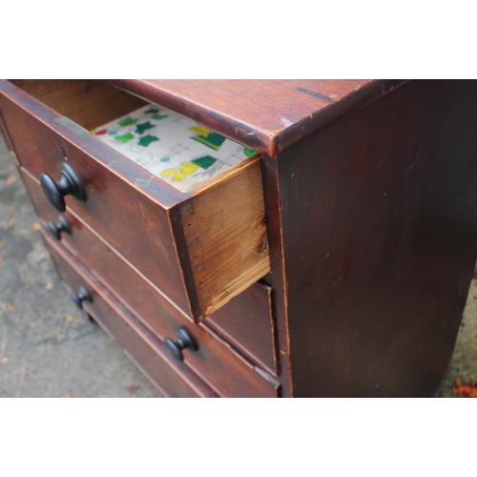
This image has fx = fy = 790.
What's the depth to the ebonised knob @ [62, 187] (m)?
1.102 meters
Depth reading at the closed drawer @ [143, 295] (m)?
1.416 meters
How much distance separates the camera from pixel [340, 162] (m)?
0.998 meters
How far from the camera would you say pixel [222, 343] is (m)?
1.252 meters
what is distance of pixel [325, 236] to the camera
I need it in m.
1.051 meters
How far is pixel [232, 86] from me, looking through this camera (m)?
0.996 meters
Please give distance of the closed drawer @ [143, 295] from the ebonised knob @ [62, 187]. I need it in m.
0.367 meters
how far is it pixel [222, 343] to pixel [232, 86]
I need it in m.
0.442 meters
